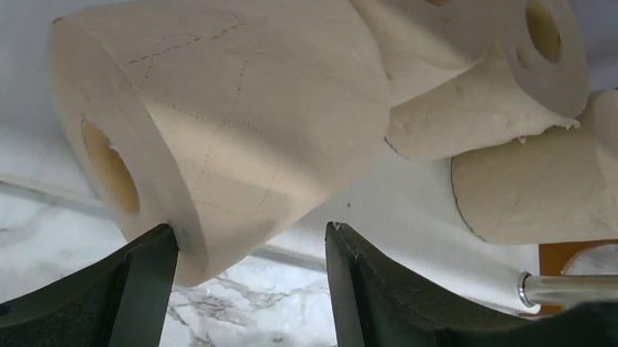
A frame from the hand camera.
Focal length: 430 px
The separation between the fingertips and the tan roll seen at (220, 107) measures 1.7 in.
